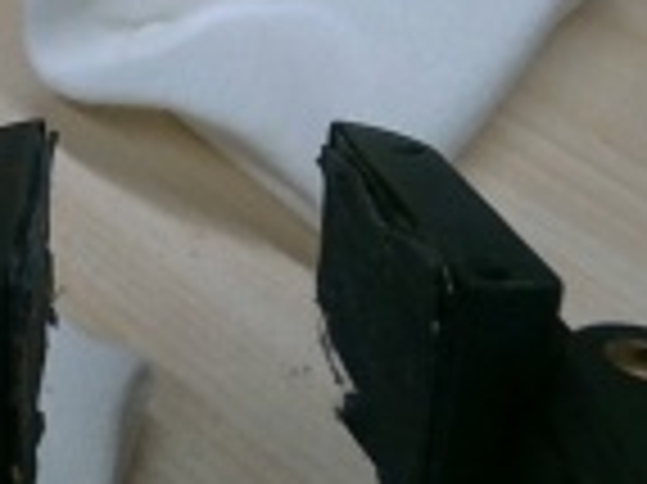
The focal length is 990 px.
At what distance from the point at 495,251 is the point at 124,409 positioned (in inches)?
3.34

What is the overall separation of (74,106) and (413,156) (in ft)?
0.323

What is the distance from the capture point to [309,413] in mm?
152

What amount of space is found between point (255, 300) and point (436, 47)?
2.04 inches

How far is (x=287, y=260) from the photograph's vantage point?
0.163 m

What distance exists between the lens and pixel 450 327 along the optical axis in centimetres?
7.3

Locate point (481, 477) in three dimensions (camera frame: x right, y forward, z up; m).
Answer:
(0.011, 0.078, -0.017)

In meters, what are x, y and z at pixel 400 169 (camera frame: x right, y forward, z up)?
(0.006, 0.087, 0.006)

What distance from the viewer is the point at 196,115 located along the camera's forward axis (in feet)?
0.526

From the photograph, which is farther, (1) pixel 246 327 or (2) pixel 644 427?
(1) pixel 246 327

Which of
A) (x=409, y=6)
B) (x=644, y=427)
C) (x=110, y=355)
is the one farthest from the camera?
(x=409, y=6)

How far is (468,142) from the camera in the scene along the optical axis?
16.8cm

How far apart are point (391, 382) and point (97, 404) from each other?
76 millimetres

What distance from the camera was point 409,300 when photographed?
0.077 m

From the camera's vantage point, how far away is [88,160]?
6.57 inches

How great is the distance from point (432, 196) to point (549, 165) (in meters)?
0.098

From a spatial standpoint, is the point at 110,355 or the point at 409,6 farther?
the point at 409,6

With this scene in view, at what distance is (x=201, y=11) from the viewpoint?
0.172m

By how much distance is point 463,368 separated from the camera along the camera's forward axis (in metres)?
0.074

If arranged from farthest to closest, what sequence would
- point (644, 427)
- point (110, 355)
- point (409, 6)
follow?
point (409, 6) > point (110, 355) > point (644, 427)

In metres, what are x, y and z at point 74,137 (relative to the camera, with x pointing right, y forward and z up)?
(-0.044, 0.169, 0.018)

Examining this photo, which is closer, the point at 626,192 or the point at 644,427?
the point at 644,427
